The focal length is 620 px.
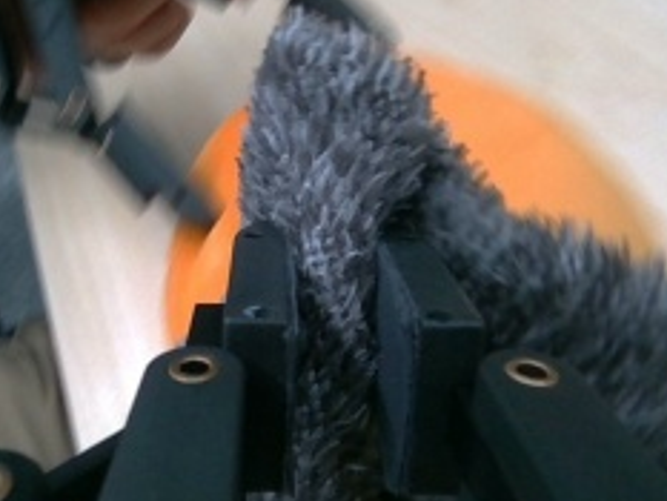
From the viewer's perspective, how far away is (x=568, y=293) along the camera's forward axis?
98 millimetres

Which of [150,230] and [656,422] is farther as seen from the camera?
[150,230]

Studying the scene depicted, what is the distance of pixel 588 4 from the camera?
1.006 feet

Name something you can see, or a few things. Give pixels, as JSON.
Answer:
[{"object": "grey fuzzy cloth", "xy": [344, 153]}]

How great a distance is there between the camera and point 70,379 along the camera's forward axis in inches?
9.23

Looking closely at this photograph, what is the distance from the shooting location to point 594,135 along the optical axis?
26.0 cm

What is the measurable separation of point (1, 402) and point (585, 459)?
1.104ft

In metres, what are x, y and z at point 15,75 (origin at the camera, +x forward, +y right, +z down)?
(0.155, -0.085, -0.047)

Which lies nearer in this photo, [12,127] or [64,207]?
[12,127]

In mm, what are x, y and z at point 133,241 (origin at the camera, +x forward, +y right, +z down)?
(270, -90, -4)

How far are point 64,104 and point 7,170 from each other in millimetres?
1462

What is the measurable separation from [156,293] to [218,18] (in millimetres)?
191

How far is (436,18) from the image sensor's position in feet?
1.058

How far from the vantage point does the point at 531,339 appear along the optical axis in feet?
0.321

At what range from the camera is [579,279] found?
0.098m

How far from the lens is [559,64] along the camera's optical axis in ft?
0.940

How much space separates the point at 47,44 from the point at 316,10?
0.074m

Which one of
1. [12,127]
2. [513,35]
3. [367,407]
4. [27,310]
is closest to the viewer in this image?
[367,407]
